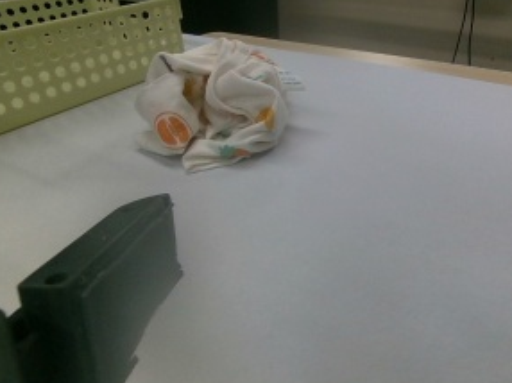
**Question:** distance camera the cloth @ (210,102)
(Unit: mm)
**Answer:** The camera is 287 millimetres from the cloth @ (210,102).

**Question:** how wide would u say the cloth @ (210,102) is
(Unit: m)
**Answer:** It measures about 0.114 metres.

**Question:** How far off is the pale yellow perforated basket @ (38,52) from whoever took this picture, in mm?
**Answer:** The depth is 346 millimetres.

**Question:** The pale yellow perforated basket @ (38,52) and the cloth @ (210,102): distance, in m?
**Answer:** Close to 0.189 metres.

